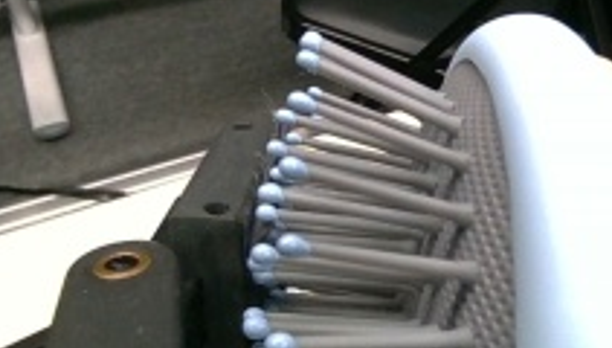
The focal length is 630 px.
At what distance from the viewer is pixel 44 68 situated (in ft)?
4.77

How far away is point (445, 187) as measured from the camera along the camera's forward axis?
9.0 cm

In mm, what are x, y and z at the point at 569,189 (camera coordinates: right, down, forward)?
(29, 2, 67)

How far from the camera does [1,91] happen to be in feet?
4.76

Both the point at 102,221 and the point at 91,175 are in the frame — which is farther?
the point at 91,175

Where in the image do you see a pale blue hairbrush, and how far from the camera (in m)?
(546, 294), 0.065 m

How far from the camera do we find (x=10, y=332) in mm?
341

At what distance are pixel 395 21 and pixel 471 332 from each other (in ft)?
2.83

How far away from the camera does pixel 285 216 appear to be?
0.09 metres

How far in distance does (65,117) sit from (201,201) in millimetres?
1340

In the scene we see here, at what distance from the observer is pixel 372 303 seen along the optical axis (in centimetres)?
9.2

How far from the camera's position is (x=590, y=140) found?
70mm

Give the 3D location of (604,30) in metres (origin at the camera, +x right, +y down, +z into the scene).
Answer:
(0.610, -0.293, 1.219)

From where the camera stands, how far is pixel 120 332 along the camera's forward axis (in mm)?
67

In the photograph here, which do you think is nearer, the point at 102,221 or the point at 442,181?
the point at 442,181

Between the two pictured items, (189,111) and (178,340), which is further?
(189,111)
